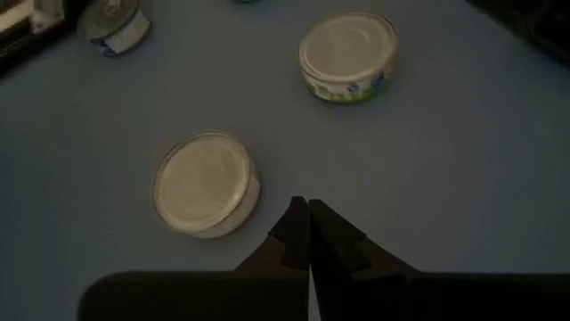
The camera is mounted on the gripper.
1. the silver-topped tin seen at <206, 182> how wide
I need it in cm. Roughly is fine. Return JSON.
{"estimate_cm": 8}
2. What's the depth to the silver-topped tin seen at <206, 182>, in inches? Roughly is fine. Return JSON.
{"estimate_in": 9}
